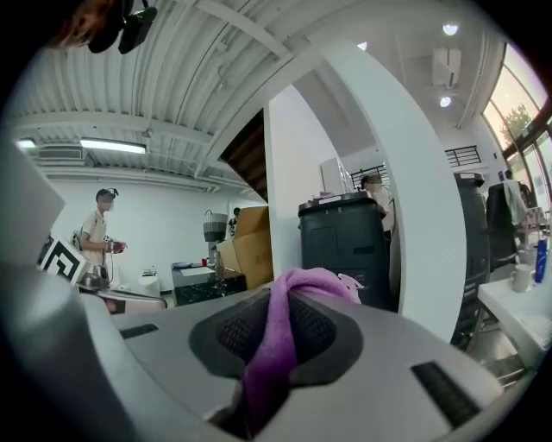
As for pixel <301, 230> and pixel <257, 157>, the farther away is pixel <257, 157>.
Pixel <310, 220> is at a depth of 0.84m.
When pixel <335, 245> and pixel <202, 114> are compared by camera distance, the farther is pixel <202, 114>.
Pixel <164, 259> appears at a camera distance of 2.38m.
The distance between the lens and pixel <235, 129> is 1.61m.
A string stretched from pixel <257, 157> to pixel <202, 114> would measure 1.18m.
